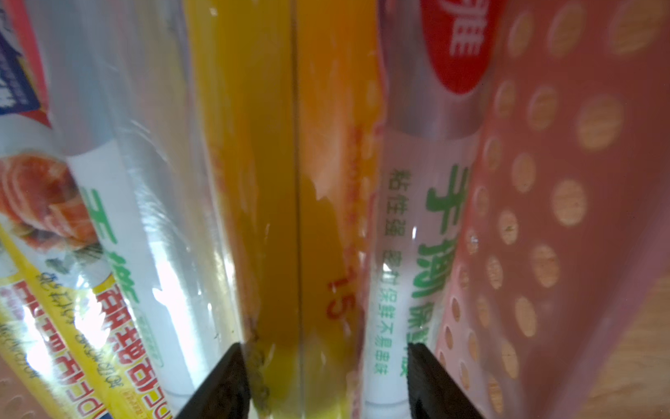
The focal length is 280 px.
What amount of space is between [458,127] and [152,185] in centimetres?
9.2

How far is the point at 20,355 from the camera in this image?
139 millimetres

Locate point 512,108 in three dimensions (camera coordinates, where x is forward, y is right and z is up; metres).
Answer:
(0.070, 0.045, 0.024)

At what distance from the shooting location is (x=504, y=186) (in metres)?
0.074

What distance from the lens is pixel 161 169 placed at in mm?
86

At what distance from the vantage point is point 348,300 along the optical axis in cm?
6.3

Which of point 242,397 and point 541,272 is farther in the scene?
point 242,397

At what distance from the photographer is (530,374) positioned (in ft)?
0.228

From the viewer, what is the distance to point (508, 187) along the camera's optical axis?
0.072m

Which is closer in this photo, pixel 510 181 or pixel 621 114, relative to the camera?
pixel 621 114

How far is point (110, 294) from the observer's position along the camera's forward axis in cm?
12.8

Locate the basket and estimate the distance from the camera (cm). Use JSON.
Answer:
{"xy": [589, 174], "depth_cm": 5.0}

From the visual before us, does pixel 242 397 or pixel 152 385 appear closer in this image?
pixel 242 397

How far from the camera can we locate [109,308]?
12.9 cm

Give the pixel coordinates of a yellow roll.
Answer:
[289,174]

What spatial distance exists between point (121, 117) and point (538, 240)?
0.366ft

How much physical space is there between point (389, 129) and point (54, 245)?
0.135m

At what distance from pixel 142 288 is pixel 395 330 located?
0.092 meters

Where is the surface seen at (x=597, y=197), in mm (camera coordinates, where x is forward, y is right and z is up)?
(49, 47, 2)
